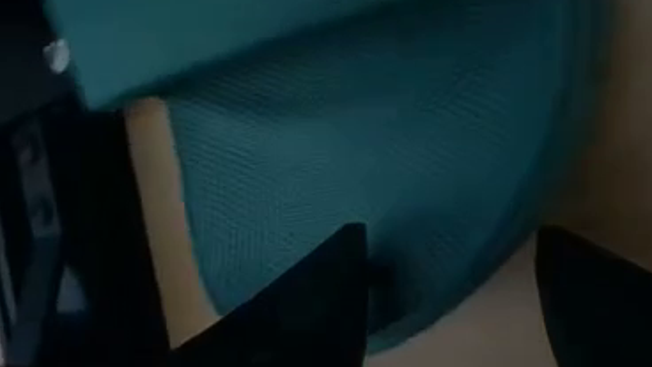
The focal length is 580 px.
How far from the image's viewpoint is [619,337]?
70 mm

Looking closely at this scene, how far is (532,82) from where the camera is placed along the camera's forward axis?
0.098 m

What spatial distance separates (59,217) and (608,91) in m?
0.156

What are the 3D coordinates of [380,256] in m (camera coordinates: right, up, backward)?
(0.012, -0.015, -0.123)

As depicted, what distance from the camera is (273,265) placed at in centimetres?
14.4

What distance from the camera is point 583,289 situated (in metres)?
0.080

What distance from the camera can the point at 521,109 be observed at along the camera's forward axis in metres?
0.100

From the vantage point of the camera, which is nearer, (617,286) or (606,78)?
(617,286)

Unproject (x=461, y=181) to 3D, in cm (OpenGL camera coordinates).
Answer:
(2.6, 0.0, -11.0)

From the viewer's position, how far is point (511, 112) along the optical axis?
0.333 feet

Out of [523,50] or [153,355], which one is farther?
[153,355]

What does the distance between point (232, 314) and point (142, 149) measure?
12.8 cm

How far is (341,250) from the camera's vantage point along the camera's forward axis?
0.305 ft

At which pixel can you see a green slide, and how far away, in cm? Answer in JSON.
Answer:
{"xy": [360, 100], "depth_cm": 12.2}

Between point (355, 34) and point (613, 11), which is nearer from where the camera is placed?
point (613, 11)

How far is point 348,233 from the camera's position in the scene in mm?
102

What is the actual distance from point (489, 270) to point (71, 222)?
0.129 m
